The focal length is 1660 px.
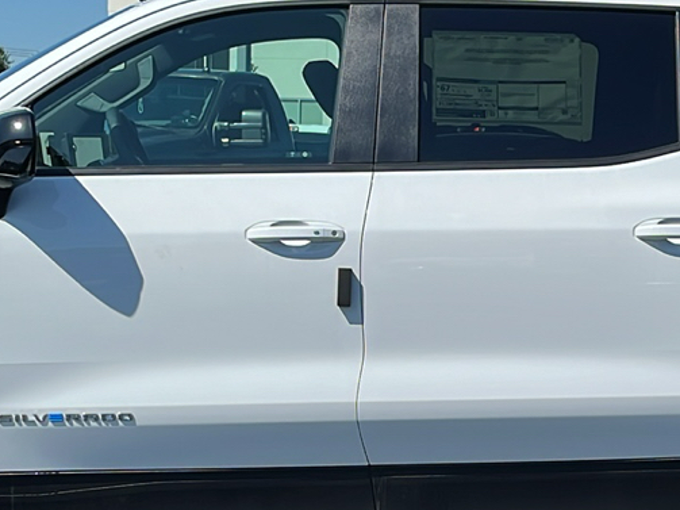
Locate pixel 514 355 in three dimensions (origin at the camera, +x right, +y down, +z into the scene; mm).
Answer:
(491, 281, 4655)

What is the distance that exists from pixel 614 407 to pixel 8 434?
1.72 metres

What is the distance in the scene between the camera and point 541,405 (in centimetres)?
465

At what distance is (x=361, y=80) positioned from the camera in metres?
4.87

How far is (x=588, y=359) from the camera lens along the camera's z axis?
15.3 feet

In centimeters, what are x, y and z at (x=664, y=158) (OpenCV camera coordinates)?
(93, -28, 477)

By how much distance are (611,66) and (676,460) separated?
1.17 m

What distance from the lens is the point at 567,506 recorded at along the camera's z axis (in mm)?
4753

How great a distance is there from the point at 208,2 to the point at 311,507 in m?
1.50

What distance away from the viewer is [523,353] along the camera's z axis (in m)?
4.66

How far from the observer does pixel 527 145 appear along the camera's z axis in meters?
4.81

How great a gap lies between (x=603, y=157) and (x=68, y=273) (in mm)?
1548

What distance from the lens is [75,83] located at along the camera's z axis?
191 inches

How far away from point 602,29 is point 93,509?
6.72ft

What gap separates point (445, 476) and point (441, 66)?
1.19 m

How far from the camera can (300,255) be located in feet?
15.2

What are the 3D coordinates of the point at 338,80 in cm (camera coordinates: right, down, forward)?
(0, -50, 489)

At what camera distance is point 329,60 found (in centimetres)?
494
